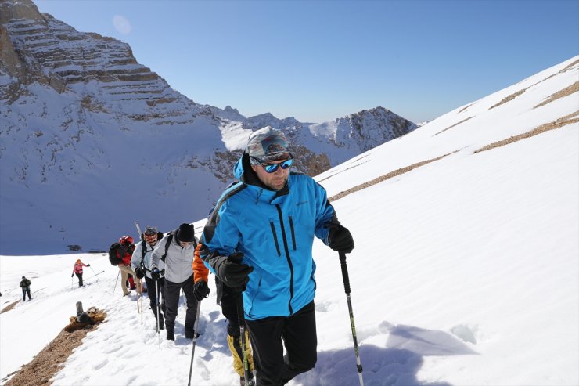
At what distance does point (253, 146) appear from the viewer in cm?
292

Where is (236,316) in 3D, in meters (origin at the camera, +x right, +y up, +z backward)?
(-0.65, -1.52, -3.94)

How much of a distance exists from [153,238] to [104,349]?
2.42 metres

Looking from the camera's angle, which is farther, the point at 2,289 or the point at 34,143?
the point at 34,143

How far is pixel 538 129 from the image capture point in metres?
12.4

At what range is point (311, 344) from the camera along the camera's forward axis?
328cm

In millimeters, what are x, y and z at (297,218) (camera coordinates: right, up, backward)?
(78, -237, -3035)

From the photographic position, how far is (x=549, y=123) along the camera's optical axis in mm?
12953

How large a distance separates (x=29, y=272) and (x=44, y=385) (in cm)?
2745

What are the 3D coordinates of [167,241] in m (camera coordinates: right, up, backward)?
(-2.35, -0.94, -6.17)

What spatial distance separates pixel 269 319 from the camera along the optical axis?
3061mm

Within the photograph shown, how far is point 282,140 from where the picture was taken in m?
3.01

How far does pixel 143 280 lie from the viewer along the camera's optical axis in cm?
1227

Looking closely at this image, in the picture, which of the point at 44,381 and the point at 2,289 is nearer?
the point at 44,381

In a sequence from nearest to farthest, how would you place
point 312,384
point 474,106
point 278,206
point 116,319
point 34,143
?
point 278,206, point 312,384, point 116,319, point 474,106, point 34,143

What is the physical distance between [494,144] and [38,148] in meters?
78.9

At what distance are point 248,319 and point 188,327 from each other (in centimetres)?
358

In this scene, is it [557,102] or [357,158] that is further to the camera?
[357,158]

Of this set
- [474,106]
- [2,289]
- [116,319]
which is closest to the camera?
[116,319]

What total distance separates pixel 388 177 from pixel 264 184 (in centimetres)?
1356

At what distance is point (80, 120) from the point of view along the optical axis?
75.0 meters

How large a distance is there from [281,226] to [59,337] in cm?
861

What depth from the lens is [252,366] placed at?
12.9ft
